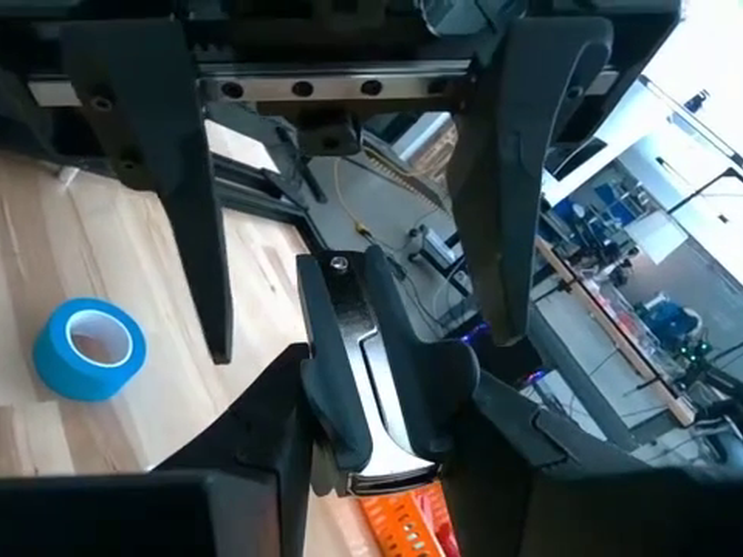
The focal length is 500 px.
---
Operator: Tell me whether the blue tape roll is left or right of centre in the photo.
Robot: left
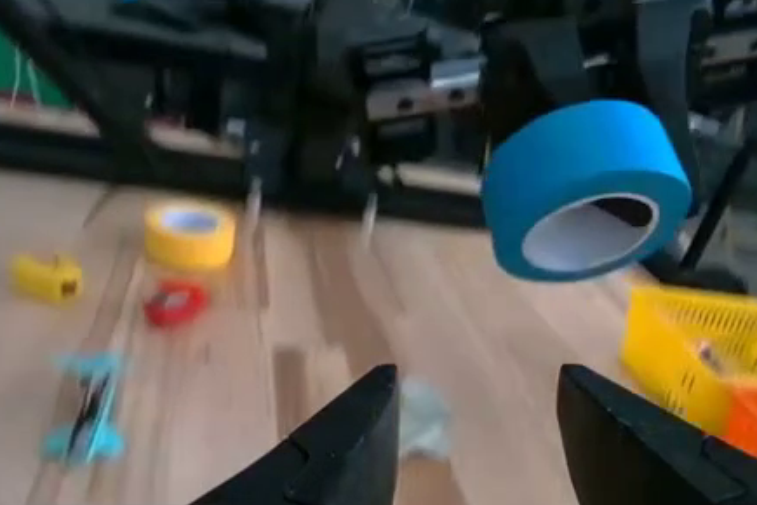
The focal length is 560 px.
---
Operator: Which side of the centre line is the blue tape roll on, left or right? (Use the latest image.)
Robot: right
